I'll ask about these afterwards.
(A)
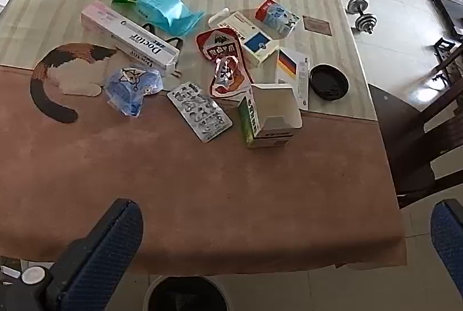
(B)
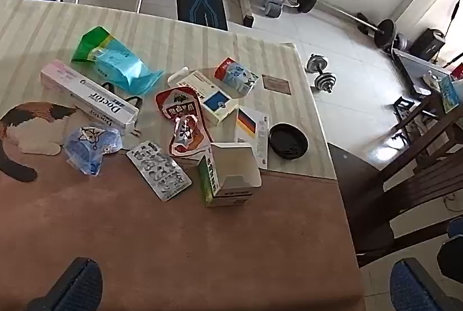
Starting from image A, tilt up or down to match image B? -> up
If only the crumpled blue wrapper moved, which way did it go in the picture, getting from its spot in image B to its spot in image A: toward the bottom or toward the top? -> toward the top
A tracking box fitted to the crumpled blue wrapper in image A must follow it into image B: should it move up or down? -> down
